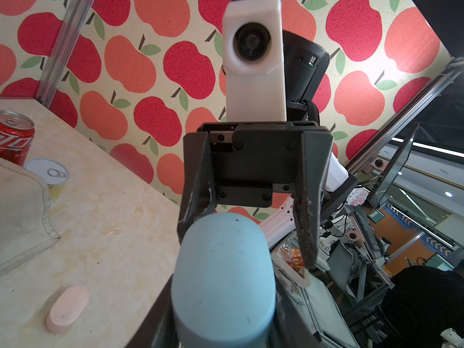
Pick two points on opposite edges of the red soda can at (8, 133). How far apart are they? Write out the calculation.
True size ≈ 8.6 cm
Edges: (0, 157), (16, 113)
Size in the image = sqrt((16 - 0)^2 + (157 - 113)^2) = 47 px
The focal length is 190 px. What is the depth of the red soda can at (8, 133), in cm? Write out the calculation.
Distance = focal length * true size / size in the image = 190 * 8.6 / 47 = 34.8 cm
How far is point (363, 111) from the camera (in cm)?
67.3
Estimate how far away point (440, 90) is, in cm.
62.7
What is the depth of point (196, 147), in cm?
13.9
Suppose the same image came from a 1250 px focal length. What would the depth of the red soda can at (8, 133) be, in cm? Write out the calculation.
Distance = focal length * true size / size in the image = 1250 * 8.6 / 47 = 228.7 cm
